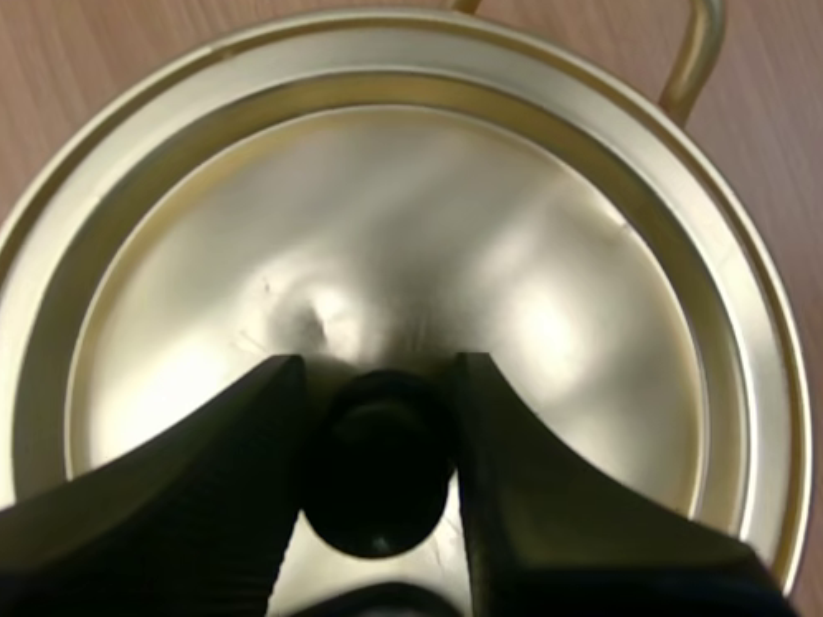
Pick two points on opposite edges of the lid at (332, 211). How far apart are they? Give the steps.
Physical size ≈ 13.9 cm
Edges: (31, 188), (763, 244)
Apparent size = √((763 − 31)² + (244 − 188)²) = 734 px
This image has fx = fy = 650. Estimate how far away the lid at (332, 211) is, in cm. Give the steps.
Depth = focal length × physical size / apparent size = 650 × 13.9 / 734 = 12.3 cm
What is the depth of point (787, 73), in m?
0.187
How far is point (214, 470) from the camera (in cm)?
7.8
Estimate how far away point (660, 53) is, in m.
0.187
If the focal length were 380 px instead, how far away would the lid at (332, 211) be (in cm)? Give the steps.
Depth = focal length × physical size / apparent size = 380 × 13.9 / 734 = 7.2 cm
